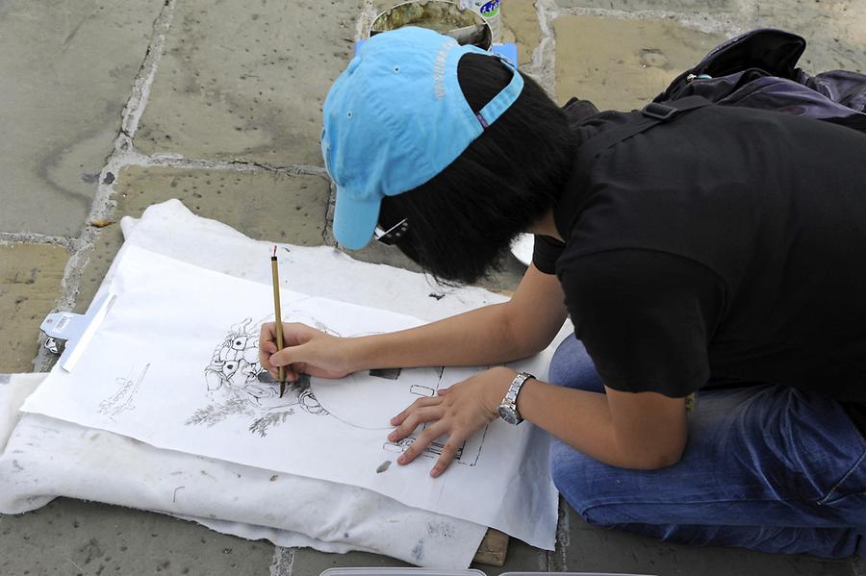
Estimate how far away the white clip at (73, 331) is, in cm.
130.7
